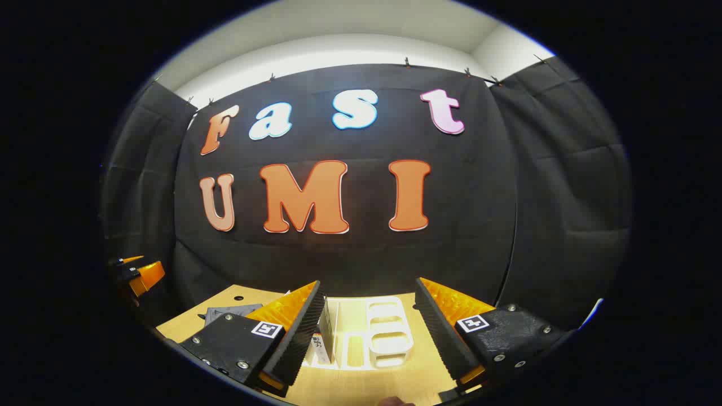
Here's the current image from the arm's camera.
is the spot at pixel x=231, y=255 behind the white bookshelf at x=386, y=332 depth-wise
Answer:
yes
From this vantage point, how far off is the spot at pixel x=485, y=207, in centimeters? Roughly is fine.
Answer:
Roughly 71 cm.
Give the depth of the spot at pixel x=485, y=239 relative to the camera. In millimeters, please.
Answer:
About 721 mm from the camera.
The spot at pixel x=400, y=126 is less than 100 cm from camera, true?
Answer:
yes
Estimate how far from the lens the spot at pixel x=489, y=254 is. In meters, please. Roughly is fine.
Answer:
Somewhere near 0.72 m.
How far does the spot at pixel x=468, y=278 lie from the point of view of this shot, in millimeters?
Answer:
I'd estimate 751 mm.
